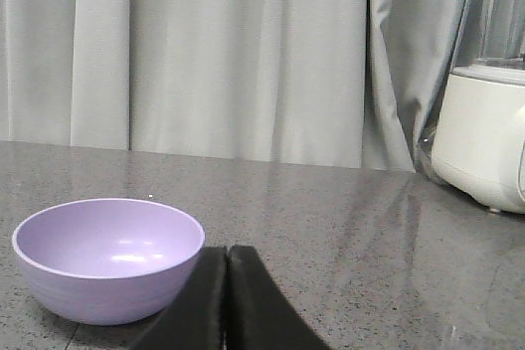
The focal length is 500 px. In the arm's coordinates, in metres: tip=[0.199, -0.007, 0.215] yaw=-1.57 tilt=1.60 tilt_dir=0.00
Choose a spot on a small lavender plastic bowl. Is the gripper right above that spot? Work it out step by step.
Small lavender plastic bowl: at (104, 262)
Where the gripper would land: below the image
Error right in the image ≈ -0.075 m
Error up in the image ≈ 0.253 m
Image right, in the arm's axes = (cos(yaw), sin(yaw)) = (cos(-1.57), sin(-1.57)) = (0.001, -1.000)
Image up, in the arm's axes = (-sin(yaw), cos(yaw)) = (1.000, 0.001)
Move = error right * image right + error up * image up = -0.075 * (0.001, -1.000) + 0.253 * (1.000, 0.001) = (0.253, 0.075) m
Target = tip + move = (0.199, -0.007) + (0.253, 0.075) = (0.452, 0.068) m
Distance to move = sqrt(0.253^2 + 0.075^2) = 0.264 m
Lined up (within 0.02 m)? 0.264 >= 0.02, so no
